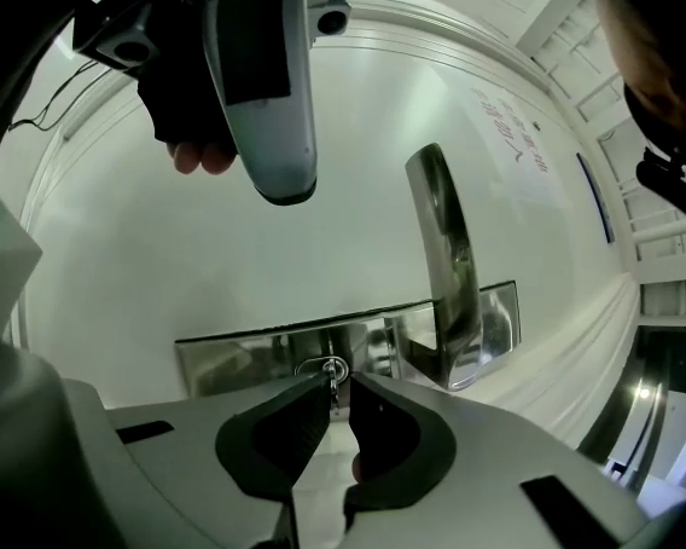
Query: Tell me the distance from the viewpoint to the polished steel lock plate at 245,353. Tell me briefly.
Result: Estimated at 12.1 centimeters.
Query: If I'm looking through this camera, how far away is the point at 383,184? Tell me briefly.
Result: 15.8 centimeters, roughly.
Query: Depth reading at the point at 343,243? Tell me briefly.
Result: About 14.6 centimeters.
